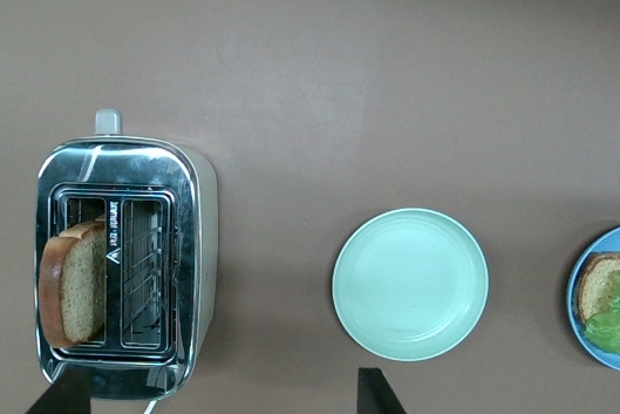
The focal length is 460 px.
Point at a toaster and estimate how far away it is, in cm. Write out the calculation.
Position in the image: (150, 188)
Endpoints: (126, 136), (126, 399)
Apparent span = 399 - 136 = 263 px
Physical span ≈ 24.5 cm
Distance from the camera = focal length · physical span / apparent span = 460 · 24.5 / 263 = 42.9 cm
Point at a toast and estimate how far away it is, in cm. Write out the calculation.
Position in the image: (72, 262)
Endpoints: (71, 228), (71, 345)
Apparent span = 345 - 228 = 117 px
Physical span ≈ 10.1 cm
Distance from the camera = focal length · physical span / apparent span = 460 · 10.1 / 117 = 39.7 cm
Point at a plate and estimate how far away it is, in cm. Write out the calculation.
Position in the image: (410, 271)
Endpoints: (334, 292), (487, 277)
Apparent span = √((487 - 334)² + (292 - 277)²) = 154 px
Physical span ≈ 19.6 cm
Distance from the camera = focal length · physical span / apparent span = 460 · 19.6 / 154 = 58.5 cm
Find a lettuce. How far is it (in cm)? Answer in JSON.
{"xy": [606, 326], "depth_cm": 57.1}
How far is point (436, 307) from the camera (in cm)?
58.9
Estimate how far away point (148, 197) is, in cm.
40.7
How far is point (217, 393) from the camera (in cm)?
61.2
